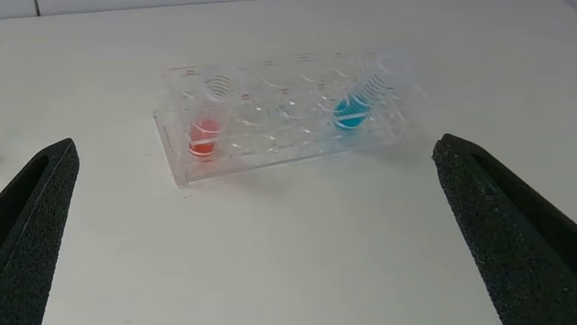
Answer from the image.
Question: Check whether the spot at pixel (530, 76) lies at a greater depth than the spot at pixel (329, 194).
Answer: Yes

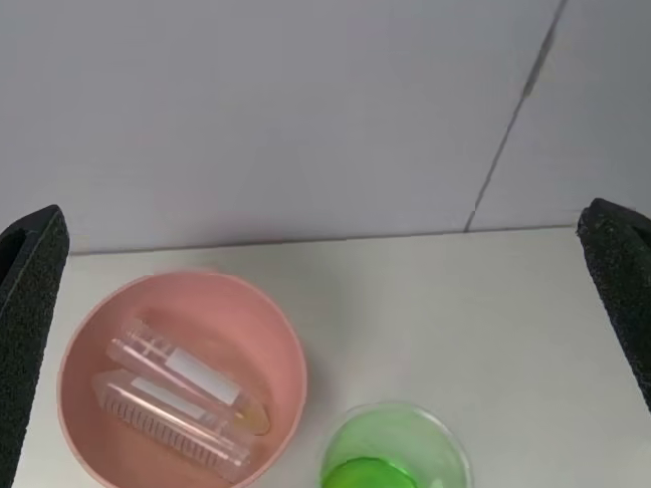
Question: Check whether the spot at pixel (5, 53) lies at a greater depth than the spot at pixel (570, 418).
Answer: No

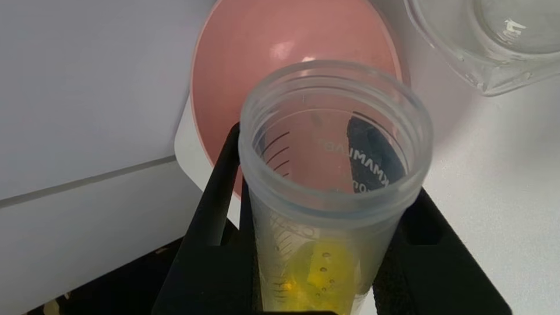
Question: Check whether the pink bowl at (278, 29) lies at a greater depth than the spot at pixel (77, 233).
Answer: No

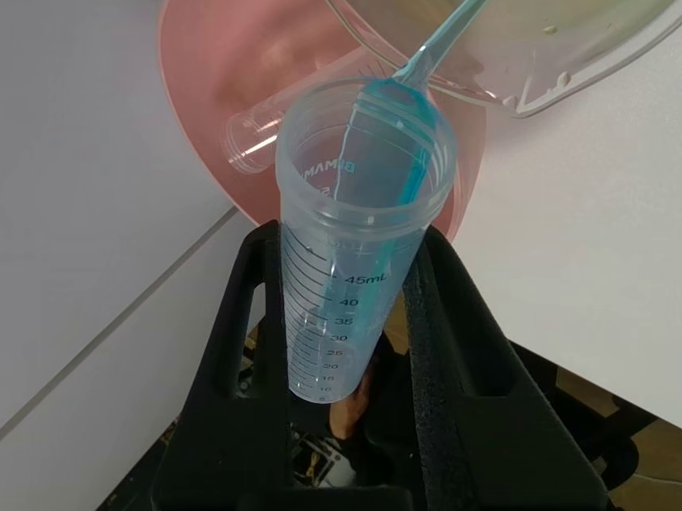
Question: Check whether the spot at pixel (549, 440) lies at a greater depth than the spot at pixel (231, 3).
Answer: No

